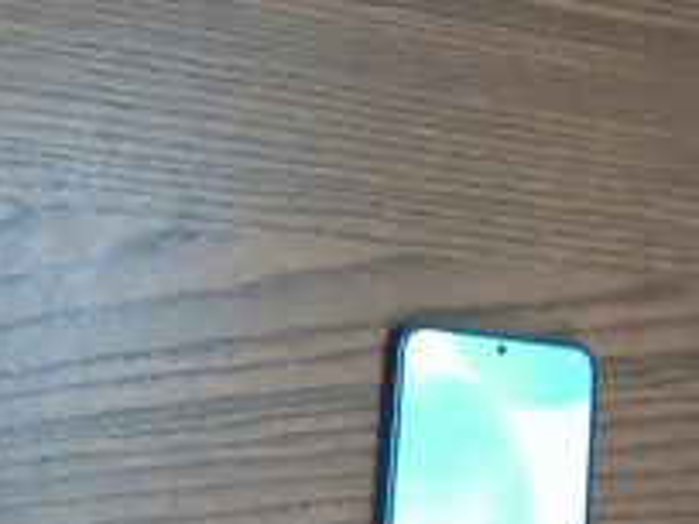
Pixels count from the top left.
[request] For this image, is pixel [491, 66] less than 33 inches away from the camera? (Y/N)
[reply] Y
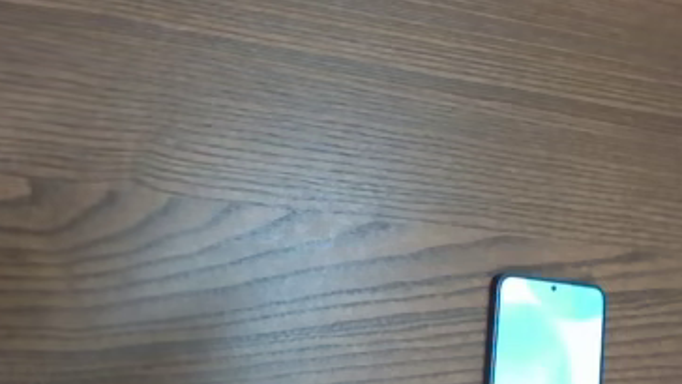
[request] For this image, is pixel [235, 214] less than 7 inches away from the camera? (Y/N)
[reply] N
